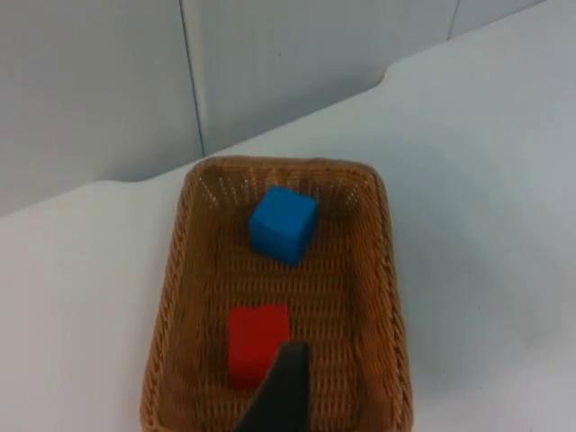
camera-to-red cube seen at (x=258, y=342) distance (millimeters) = 430
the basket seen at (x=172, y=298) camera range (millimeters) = 452
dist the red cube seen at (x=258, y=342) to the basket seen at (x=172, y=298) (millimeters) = 82
